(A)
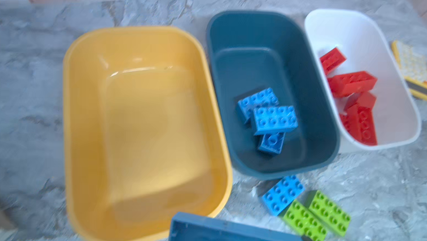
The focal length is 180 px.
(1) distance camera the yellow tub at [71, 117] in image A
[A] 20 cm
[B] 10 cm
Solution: [A]
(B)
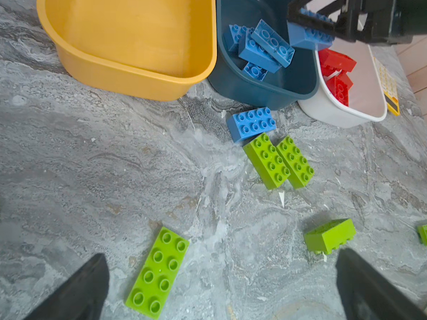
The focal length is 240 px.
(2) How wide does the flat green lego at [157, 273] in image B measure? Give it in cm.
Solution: 3 cm
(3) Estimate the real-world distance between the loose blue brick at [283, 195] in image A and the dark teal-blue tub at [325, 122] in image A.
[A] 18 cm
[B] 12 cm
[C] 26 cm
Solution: [B]
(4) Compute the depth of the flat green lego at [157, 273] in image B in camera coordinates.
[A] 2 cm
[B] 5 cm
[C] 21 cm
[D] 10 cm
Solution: [C]
